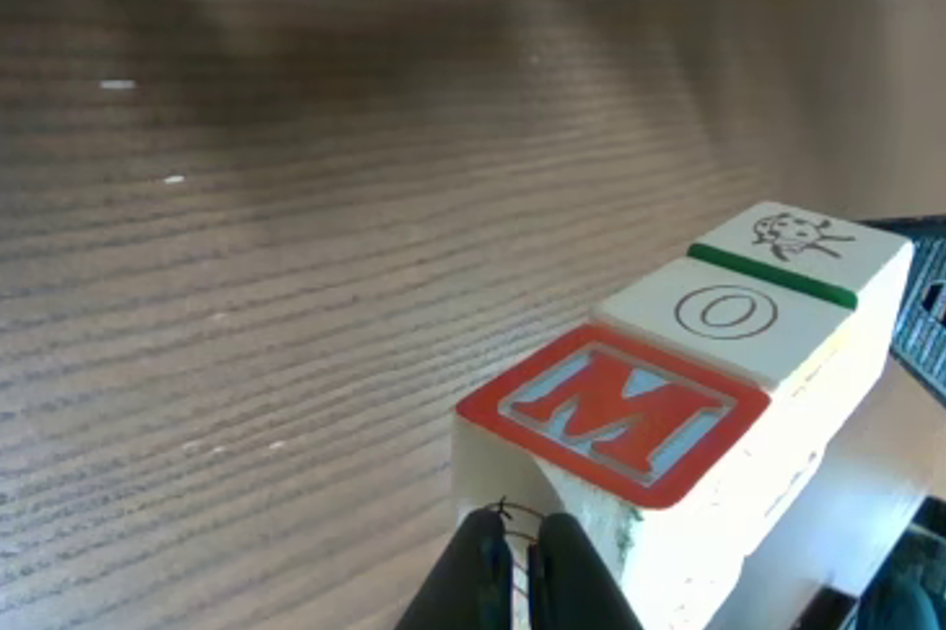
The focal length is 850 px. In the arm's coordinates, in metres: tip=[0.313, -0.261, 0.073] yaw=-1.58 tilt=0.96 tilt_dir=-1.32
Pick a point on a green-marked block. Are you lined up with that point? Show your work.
Green-marked block: at (804, 245)
Spot straight below the gripper: (127, 384)
Gap right in the image ≈ 0.070 m
Gap up in the image ≈ 0.025 m
Image right, in the arm's axes = (cos(yaw), sin(yaw)) = (cos(-1.58), sin(-1.58)) = (-0.009, -1.000)
Image up, in the arm's axes = (-sin(yaw), cos(yaw)) = (1.000, -0.009)
Move = gap right × image right + gap up × image up = 0.070 × (-0.009, -1.000) + 0.025 × (1.000, -0.009) = (0.024, -0.070) m
New position = tip + move = (0.313, -0.261) + (0.024, -0.070) = (0.337, -0.331) m
Length of the move = √(0.024² + (-0.070)²) = 0.074 m
Lined up (within 0.02 m)? 0.074 ≥ 0.02, so no
